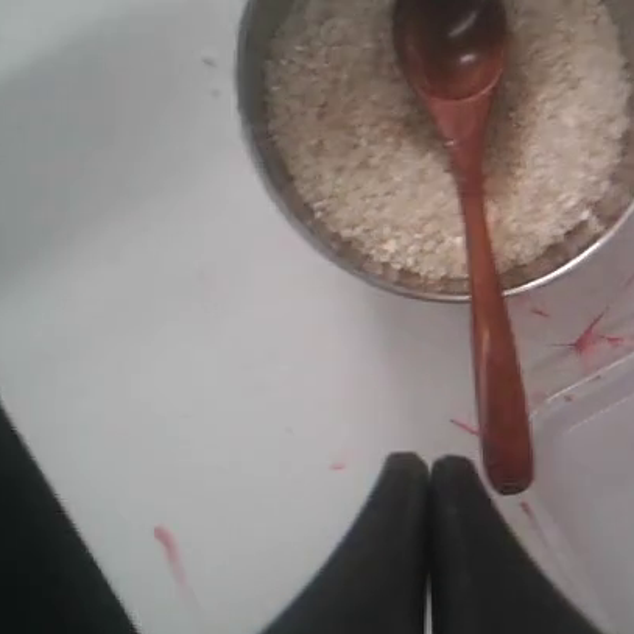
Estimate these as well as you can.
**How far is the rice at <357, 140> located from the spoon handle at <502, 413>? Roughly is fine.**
It comes to 107 mm.

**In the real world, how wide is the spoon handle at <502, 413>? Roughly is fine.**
I'd say 12 mm.

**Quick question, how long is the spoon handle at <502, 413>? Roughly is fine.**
94 mm, roughly.

